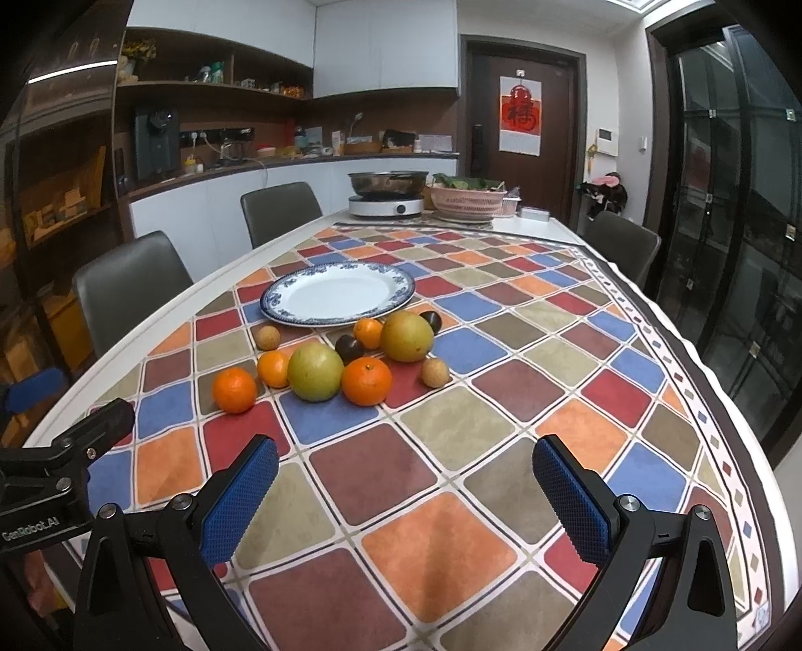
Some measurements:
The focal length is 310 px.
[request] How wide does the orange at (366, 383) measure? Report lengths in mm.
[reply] 40
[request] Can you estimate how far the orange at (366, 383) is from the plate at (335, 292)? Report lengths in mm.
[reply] 235
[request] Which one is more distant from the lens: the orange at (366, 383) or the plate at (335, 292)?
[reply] plate
